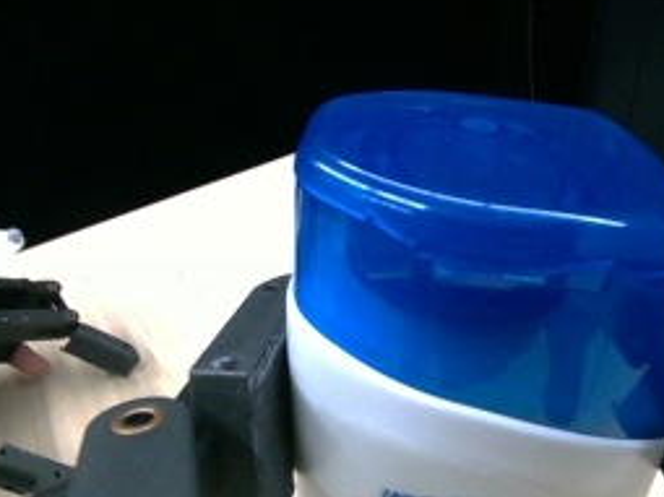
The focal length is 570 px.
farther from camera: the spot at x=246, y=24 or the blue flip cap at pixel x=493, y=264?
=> spot at x=246, y=24
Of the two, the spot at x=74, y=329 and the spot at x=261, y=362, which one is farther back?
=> spot at x=74, y=329
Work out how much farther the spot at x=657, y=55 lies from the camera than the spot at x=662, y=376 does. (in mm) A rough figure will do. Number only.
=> 1061
